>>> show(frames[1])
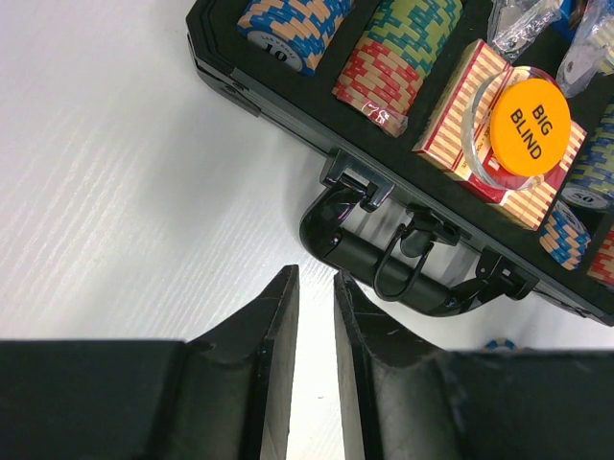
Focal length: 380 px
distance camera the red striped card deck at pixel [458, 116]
19.0 cm
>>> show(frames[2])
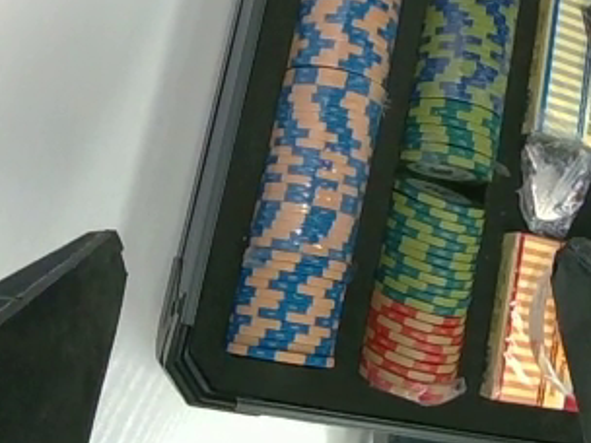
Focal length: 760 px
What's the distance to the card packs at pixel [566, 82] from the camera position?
30.8 cm
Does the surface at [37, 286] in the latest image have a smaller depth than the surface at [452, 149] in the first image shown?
Yes
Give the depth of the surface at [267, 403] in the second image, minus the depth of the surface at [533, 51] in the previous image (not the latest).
7.1 cm
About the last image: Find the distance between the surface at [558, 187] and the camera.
30.4 cm
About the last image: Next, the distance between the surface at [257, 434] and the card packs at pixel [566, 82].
19.5 cm
